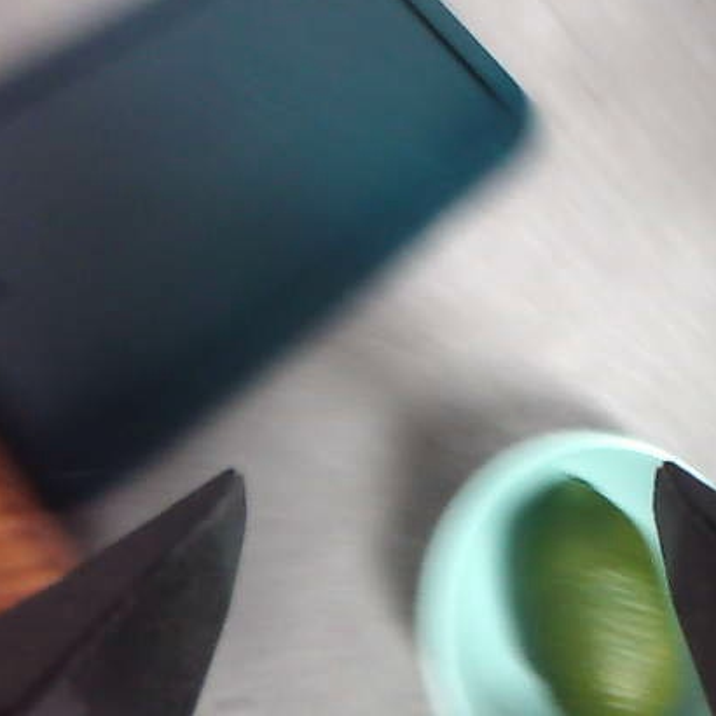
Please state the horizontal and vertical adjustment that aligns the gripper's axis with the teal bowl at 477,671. right 0.3 inches, down 6.5 inches
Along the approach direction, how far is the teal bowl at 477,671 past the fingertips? 4.9 inches
